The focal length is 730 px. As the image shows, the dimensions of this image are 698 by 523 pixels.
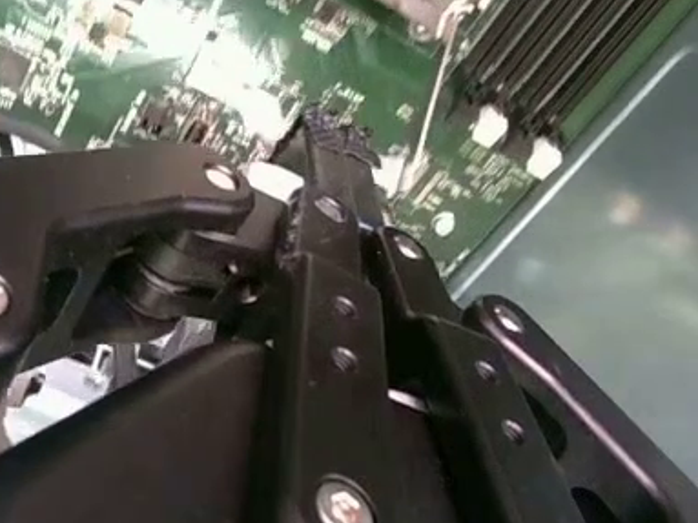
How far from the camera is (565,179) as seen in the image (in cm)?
23.4

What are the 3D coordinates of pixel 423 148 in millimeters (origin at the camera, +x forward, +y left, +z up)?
(232, -23, 36)

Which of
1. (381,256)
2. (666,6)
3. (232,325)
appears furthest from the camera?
(666,6)

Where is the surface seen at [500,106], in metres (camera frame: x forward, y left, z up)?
(0.213, -0.044, 0.045)

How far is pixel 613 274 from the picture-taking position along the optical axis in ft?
0.650

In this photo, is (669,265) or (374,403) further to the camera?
(669,265)

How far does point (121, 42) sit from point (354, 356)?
0.156 meters

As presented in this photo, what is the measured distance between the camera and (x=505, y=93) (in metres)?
0.215

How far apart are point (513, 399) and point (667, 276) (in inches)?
4.08

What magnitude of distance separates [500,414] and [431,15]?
0.144 metres

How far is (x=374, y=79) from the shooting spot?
0.217 metres

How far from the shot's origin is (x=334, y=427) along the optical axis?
7.3 cm

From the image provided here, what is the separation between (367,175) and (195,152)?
48 millimetres

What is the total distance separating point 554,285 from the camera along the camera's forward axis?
0.711 feet

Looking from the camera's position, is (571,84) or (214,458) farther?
(571,84)

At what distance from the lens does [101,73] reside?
20.9 cm

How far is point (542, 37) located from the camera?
0.687ft

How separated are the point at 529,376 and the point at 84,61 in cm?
16.1

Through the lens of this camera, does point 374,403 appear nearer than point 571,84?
Yes

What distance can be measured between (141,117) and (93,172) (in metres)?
0.131

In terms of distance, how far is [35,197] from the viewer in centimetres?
8.4

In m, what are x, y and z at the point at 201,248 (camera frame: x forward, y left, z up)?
(0.107, 0.022, 0.002)

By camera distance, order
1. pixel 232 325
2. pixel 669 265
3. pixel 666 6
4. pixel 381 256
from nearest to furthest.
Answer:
pixel 232 325 → pixel 381 256 → pixel 669 265 → pixel 666 6
